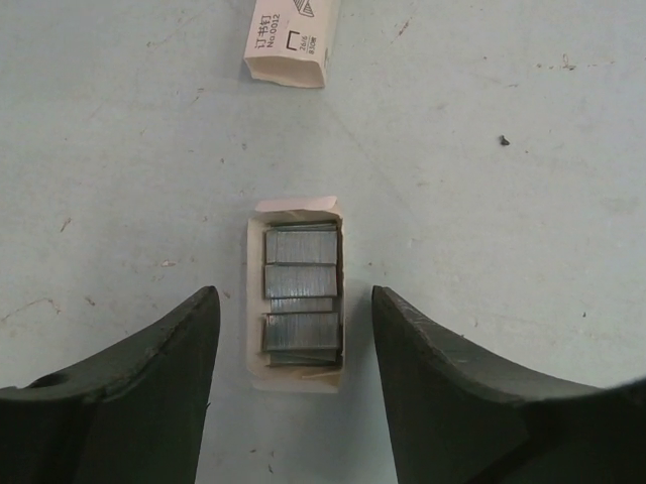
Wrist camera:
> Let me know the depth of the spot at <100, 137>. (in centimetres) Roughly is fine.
I'd say 19 cm.
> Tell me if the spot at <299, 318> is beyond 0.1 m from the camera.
yes
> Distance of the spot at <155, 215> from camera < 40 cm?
yes
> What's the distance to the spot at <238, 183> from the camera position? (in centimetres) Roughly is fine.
The camera is 17 cm from the spot at <238, 183>.
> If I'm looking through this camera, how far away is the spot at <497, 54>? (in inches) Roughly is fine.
6 in from the camera.
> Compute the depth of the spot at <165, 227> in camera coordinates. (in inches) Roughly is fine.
I'd estimate 7 in.
